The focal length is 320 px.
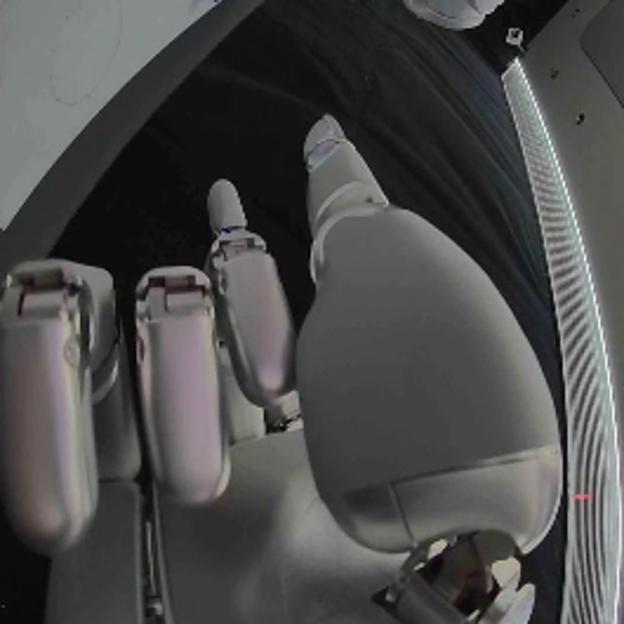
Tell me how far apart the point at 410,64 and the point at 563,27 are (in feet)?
7.182

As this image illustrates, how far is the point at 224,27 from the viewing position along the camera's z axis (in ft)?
1.141

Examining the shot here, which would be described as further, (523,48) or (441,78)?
(523,48)

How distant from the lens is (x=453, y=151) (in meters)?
1.182

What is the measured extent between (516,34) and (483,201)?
7.938 feet

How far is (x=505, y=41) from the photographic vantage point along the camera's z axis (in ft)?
7.547

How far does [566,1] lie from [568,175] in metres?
2.004

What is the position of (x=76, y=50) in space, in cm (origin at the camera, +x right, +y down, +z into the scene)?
(-13.7, -11.3, 12.4)

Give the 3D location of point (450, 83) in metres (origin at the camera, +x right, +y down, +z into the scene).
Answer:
(0.815, -1.033, 1.515)

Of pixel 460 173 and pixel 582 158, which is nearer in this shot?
pixel 460 173

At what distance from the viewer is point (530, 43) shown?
224.1cm

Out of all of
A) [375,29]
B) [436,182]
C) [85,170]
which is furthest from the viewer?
[375,29]

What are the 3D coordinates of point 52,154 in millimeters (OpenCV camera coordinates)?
(-168, -74, 151)

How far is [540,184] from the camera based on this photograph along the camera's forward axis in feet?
5.521

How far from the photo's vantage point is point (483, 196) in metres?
1.210

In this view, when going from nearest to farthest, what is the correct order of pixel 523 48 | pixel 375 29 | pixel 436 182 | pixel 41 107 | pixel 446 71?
pixel 41 107 < pixel 436 182 < pixel 375 29 < pixel 446 71 < pixel 523 48

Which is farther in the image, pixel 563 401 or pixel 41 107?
pixel 563 401

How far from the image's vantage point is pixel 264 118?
688mm

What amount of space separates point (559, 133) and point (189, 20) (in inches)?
95.49

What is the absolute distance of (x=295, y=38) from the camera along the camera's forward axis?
0.861 m

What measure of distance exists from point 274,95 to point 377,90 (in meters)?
0.486

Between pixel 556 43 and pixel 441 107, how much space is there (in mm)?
2011

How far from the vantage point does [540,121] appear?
6.065 ft
